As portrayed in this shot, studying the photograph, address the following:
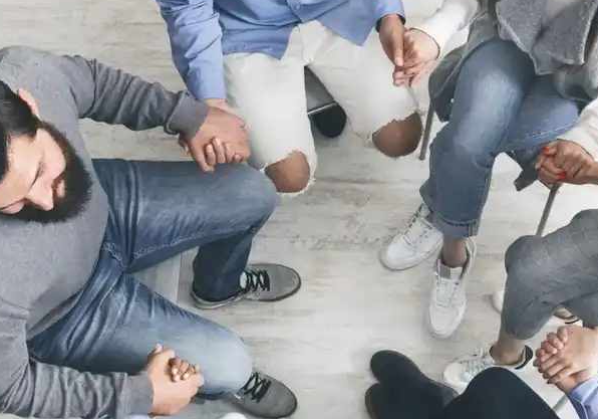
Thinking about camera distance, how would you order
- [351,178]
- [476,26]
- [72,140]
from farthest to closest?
[351,178] → [476,26] → [72,140]

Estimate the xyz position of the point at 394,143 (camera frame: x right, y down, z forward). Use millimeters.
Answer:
(246, -169, 2202)

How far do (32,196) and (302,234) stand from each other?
3.32 feet

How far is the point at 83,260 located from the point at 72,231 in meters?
0.09

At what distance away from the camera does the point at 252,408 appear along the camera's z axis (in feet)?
7.12

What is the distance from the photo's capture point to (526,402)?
1.73 m

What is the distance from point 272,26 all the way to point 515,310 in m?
0.90

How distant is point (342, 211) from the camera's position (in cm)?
244

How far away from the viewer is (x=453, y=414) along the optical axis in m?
1.85

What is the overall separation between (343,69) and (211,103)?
14.3 inches

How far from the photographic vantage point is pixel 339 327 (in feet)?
7.56

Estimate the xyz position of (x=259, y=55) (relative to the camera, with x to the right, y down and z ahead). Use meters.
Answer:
(-0.09, -0.37, 2.14)

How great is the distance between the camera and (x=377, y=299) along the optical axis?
233 cm

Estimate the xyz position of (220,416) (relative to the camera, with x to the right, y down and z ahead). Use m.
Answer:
(-0.20, 0.52, 2.20)

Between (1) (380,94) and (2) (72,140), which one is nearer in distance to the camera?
(2) (72,140)

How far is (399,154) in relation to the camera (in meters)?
2.26

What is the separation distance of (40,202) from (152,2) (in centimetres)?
133

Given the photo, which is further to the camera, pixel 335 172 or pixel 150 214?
pixel 335 172

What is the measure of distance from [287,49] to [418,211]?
0.57 m

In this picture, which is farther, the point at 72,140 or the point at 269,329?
the point at 269,329

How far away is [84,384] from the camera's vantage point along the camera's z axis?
1.70 m

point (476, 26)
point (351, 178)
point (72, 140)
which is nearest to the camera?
point (72, 140)

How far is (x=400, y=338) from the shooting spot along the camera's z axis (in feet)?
7.50
